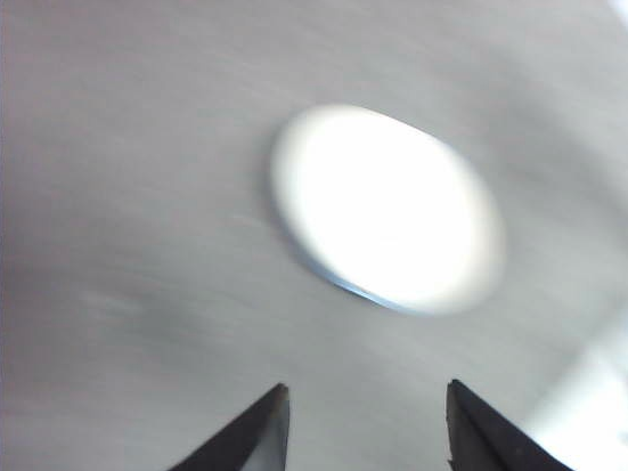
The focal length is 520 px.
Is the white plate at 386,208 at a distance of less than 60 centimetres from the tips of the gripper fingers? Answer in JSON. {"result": true}
